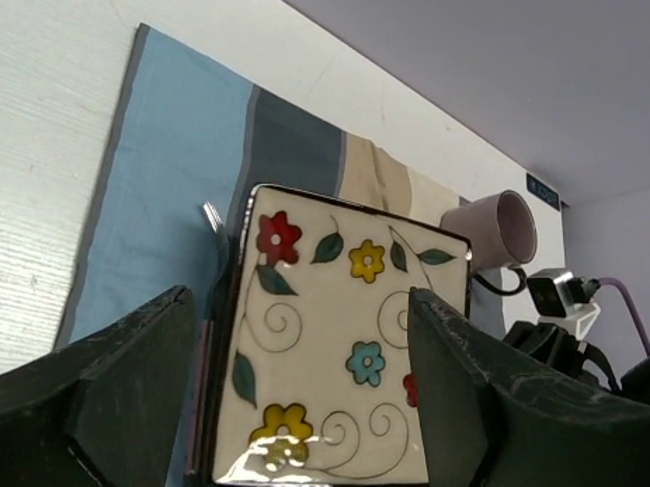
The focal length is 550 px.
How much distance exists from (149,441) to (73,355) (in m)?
0.03

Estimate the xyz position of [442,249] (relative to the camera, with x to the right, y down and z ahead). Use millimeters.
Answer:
(102, 5, 477)

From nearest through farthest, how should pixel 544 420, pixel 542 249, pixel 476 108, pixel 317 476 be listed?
pixel 544 420 → pixel 317 476 → pixel 476 108 → pixel 542 249

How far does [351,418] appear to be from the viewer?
0.41 meters

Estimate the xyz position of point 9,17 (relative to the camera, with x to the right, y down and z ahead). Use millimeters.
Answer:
(-229, -164, 391)

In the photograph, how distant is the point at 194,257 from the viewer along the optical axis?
17.68 inches

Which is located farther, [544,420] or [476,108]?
[476,108]

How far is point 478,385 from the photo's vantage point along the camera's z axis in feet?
0.27

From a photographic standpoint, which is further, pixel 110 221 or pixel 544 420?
pixel 110 221

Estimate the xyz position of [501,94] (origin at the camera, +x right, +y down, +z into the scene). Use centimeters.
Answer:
(22.8, -19.2, 71.0)

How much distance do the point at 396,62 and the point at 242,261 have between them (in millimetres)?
397

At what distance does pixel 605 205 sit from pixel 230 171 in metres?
0.73

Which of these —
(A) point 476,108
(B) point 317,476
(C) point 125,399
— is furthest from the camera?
(A) point 476,108

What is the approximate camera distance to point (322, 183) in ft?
1.83

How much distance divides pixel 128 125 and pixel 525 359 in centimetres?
40.6

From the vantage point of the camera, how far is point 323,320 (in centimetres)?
40.9

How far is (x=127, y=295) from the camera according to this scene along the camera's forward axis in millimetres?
406

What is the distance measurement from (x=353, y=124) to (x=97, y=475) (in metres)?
0.56

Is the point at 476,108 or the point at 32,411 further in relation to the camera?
the point at 476,108

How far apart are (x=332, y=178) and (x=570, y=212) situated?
1.975 feet

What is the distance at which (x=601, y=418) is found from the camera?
0.199 ft

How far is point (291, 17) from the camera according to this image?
0.58 meters

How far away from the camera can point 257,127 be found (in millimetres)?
519
